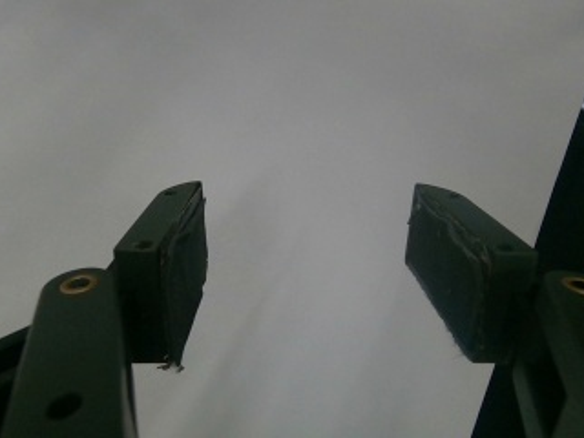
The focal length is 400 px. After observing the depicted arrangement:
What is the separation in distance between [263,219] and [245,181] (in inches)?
0.88

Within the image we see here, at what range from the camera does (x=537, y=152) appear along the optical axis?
0.241 m

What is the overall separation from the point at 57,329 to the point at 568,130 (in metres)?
0.294

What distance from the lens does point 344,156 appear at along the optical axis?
0.215m

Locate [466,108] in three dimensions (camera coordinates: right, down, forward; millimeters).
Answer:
(106, -68, 244)

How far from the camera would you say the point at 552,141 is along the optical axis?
24.6 cm

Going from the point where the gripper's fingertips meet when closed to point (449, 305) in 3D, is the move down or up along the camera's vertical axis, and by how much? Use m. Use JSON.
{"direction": "down", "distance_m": 0.024}

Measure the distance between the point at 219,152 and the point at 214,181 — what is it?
1.7 centimetres

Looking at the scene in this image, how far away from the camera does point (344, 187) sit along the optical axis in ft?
0.683

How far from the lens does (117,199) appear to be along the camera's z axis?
0.184 meters

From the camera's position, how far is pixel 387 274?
19.5 centimetres

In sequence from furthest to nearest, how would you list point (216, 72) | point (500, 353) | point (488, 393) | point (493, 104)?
1. point (493, 104)
2. point (216, 72)
3. point (488, 393)
4. point (500, 353)

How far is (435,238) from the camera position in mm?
98

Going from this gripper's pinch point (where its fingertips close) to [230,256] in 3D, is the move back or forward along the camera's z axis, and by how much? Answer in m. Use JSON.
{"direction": "forward", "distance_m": 0.076}

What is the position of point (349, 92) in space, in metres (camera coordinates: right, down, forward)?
(0.033, -0.074, 0.232)

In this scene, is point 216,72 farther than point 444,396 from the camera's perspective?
Yes

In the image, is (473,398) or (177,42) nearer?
(473,398)

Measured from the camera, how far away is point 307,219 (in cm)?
19.7

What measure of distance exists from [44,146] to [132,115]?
0.143 feet

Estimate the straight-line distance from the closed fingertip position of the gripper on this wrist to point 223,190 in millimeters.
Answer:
95

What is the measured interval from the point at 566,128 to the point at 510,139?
4.5cm

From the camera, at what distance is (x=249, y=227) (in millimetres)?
191

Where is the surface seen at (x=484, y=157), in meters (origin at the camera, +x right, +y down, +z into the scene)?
(0.112, -0.036, 0.232)

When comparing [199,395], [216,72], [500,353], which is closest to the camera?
[500,353]

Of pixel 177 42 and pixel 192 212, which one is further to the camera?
pixel 177 42

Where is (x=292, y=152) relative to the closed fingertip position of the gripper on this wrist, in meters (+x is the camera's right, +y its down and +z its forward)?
(-0.002, -0.031, 0.103)

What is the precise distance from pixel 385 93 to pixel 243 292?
0.145 m
